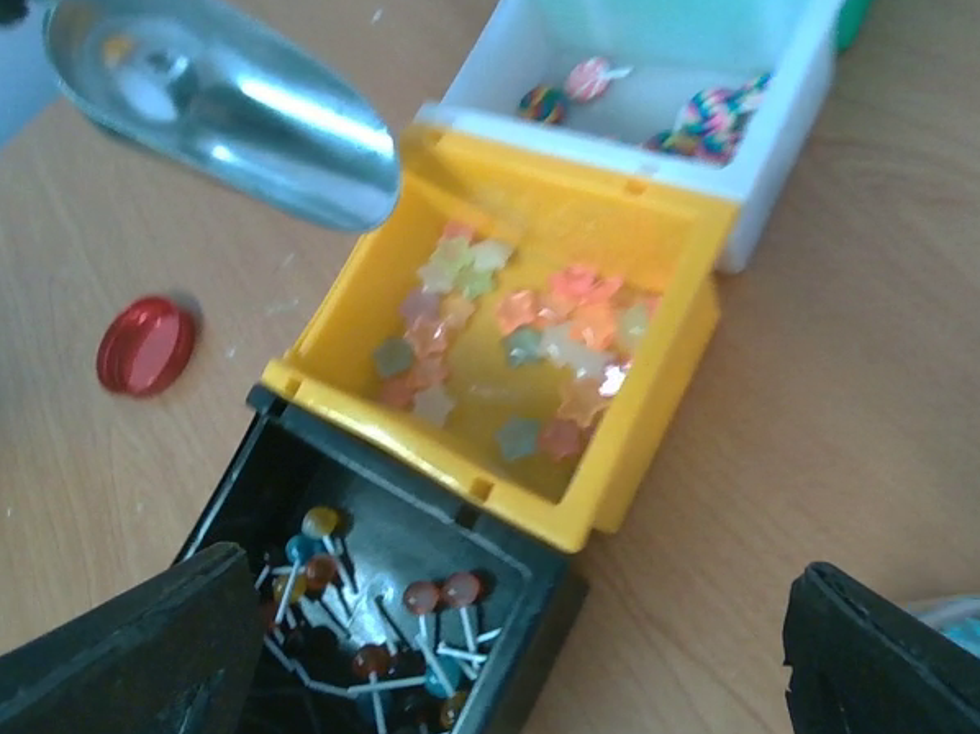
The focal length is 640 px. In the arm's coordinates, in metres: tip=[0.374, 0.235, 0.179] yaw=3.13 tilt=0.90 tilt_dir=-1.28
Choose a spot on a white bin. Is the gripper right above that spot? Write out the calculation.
White bin: at (690, 30)
Where the gripper would land: (679, 618)
Gap right in the image ≈ 0.030 m
Gap up in the image ≈ 0.264 m
Image right, in the arm's axes = (cos(yaw), sin(yaw)) = (cos(3.13), sin(3.13)) = (-1.000, 0.012)
Image up, in the arm's axes = (-sin(yaw), cos(yaw)) = (-0.012, -1.000)
Move = gap right · image right + gap up · image up = 0.030 · (-1.000, 0.012) + 0.264 · (-0.012, -1.000) = (-0.033, -0.264) m
New position = tip + move = (0.374, 0.235) + (-0.033, -0.264) = (0.341, -0.029) m
Distance to move = √((-0.033)² + (-0.264)²) = 0.266 m
Lined up (within 0.02 m)? 0.266 ≥ 0.02, so no
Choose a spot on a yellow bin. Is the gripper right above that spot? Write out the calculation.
Yellow bin: at (562, 213)
Where the gripper would land: (679, 618)
Gap right in the image ≈ -0.026 m
Gap up in the image ≈ 0.146 m
Image right, in the arm's axes = (cos(yaw), sin(yaw)) = (cos(3.13), sin(3.13)) = (-1.000, 0.012)
Image up, in the arm's axes = (-sin(yaw), cos(yaw)) = (-0.012, -1.000)
Move = gap right · image right + gap up · image up = -0.026 · (-1.000, 0.012) + 0.146 · (-0.012, -1.000) = (0.024, -0.146) m
New position = tip + move = (0.374, 0.235) + (0.024, -0.146) = (0.398, 0.089) m
Distance to move = √(0.024² + (-0.146)²) = 0.148 m
Lined up (within 0.02 m)? 0.148 ≥ 0.02, so no
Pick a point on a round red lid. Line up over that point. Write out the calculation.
Round red lid: at (148, 344)
Where the gripper would land: (679, 618)
Gap right in the image ≈ -0.310 m
Gap up in the image ≈ 0.154 m
Image right, in the arm's axes = (cos(yaw), sin(yaw)) = (cos(3.13), sin(3.13)) = (-1.000, 0.012)
Image up, in the arm's axes = (-sin(yaw), cos(yaw)) = (-0.012, -1.000)
Move = gap right · image right + gap up · image up = -0.310 · (-1.000, 0.012) + 0.154 · (-0.012, -1.000) = (0.308, -0.158) m
New position = tip + move = (0.374, 0.235) + (0.308, -0.158) = (0.682, 0.077) m
Distance to move = √(0.308² + (-0.158)²) = 0.346 m
Already lined up (within 0.02 m)? 0.346 ≥ 0.02, so no
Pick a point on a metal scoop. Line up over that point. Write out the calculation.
Metal scoop: at (184, 77)
Where the gripper would land: (679, 618)
Gap right in the image ≈ -0.133 m
Gap up in the image ≈ 0.167 m
Image right, in the arm's axes = (cos(yaw), sin(yaw)) = (cos(3.13), sin(3.13)) = (-1.000, 0.012)
Image up, in the arm's axes = (-sin(yaw), cos(yaw)) = (-0.012, -1.000)
Move = gap right · image right + gap up · image up = -0.133 · (-1.000, 0.012) + 0.167 · (-0.012, -1.000) = (0.131, -0.169) m
New position = tip + move = (0.374, 0.235) + (0.131, -0.169) = (0.505, 0.066) m
Distance to move = √(0.131² + (-0.169)²) = 0.214 m
Already lined up (within 0.02 m)? 0.214 ≥ 0.02, so no
